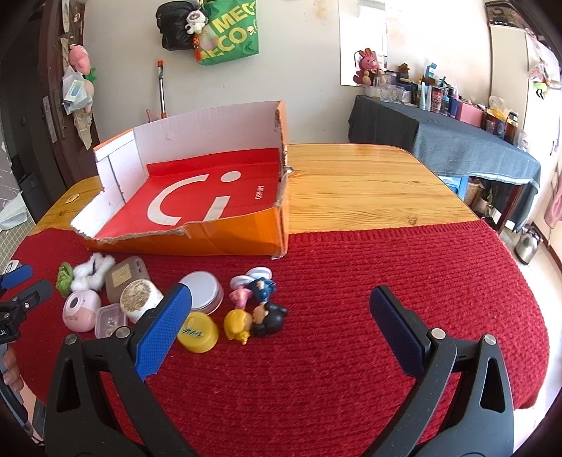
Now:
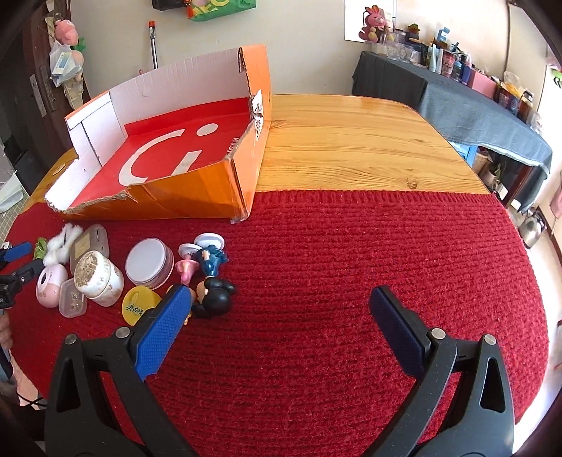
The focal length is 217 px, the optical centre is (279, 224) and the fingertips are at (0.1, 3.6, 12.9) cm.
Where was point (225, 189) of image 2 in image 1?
[272, 231]
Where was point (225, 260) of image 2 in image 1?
[274, 289]
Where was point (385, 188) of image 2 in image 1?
[391, 226]
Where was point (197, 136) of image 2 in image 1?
[222, 182]
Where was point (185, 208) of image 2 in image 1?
[233, 246]
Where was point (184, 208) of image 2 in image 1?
[232, 247]
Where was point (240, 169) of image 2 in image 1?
[283, 215]
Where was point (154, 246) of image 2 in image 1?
[204, 277]
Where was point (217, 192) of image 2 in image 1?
[266, 233]
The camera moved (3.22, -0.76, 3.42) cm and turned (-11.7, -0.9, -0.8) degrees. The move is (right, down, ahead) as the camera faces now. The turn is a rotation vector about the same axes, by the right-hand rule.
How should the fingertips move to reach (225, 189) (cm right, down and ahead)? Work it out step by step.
Same point in image 1: (272, 231)
Lens distortion: small
With the camera's turn undone = (272, 231) rotated by (11.7, 0.9, 0.8) degrees = (276, 186)
Shift in x = 276 - 225 = 51 px
Pixels from centre = 276 - 279 = -3 px
Depth = (focal length × move right - pixels from centre × move ahead) / shift = (217 × 3.22 - (-3) × 3.42) / 51 = (698.74 - (-10.26)) / 51 = 709 / 51 = 13.9 cm
Right of the camera ≈ -3.6 cm
Down from the camera ≈ -2.3 cm
Offset = (right, down, depth) - fingertips = (-3.6, -2.3, 13.9) - (0.1, 3.6, 12.9) = (-3.7, -5.9, 1.0) cm
If I closed now, would that point be between the fingertips? no
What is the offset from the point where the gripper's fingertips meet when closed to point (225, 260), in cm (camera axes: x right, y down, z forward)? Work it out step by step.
Same point in image 1: (274, 289)
Lens distortion: small
With the camera's turn undone = (274, 289) rotated by (11.7, 0.9, 0.8) degrees = (277, 243)
Shift in x = 277 - 225 = 52 px
Pixels from centre = 277 - 279 = -2 px
Depth = (focal length × move right - pixels from centre × move ahead) / shift = (217 × 3.22 - (-2) × 3.42) / 52 = (698.74 - (-6.84)) / 52 = 705.58 / 52 = 13.6 cm
Right of the camera ≈ -3.5 cm
Down from the camera ≈ 2.4 cm
Offset = (right, down, depth) - fingertips = (-3.5, 2.4, 13.6) - (0.1, 3.6, 12.9) = (-3.6, -1.2, 0.7) cm
If I closed now, would that point be between the fingertips? maybe
